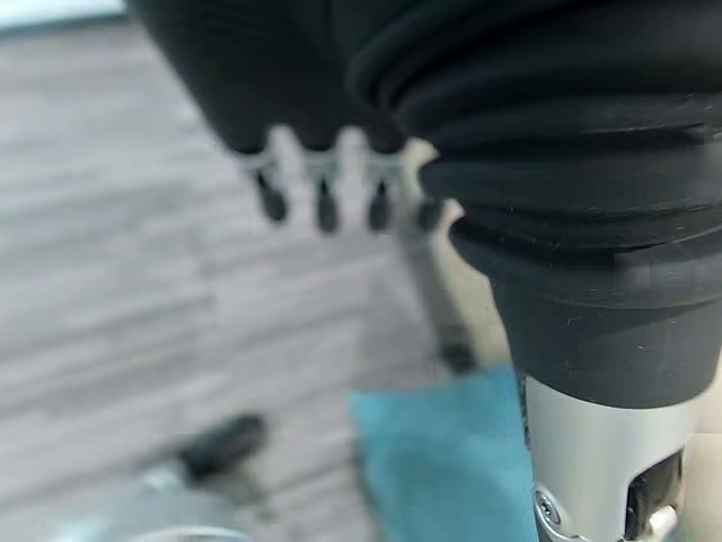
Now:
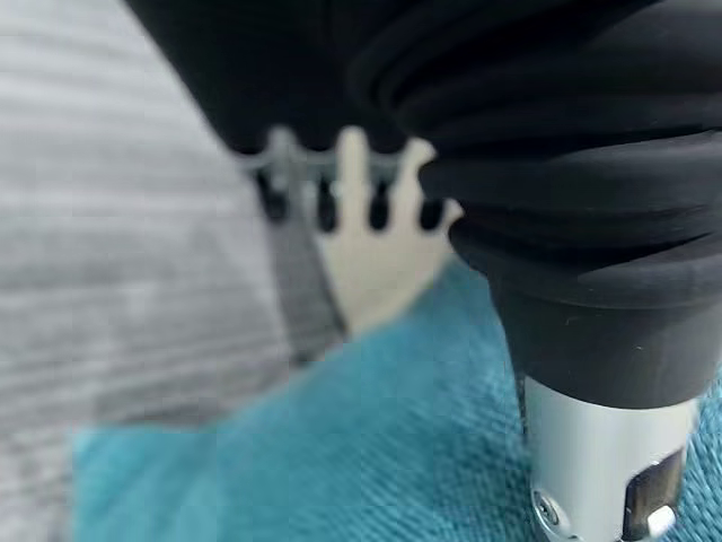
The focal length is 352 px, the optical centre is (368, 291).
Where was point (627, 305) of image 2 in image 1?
on the gripper
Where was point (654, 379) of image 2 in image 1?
on the gripper
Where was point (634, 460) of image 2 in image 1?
on the gripper
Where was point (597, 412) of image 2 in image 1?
on the gripper
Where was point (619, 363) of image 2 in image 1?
on the gripper
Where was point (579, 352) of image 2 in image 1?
on the gripper
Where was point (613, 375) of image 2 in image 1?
on the gripper
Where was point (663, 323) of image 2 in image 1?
on the gripper
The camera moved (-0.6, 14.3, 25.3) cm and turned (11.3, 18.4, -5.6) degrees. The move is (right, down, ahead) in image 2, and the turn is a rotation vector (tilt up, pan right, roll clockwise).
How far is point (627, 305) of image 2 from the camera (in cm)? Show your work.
Same point in image 1: it moves with the camera, so can't triangulate
Depth ≈ 6.1 cm
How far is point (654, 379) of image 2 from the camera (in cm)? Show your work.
Same point in image 1: it moves with the camera, so can't triangulate
Depth ≈ 7.3 cm
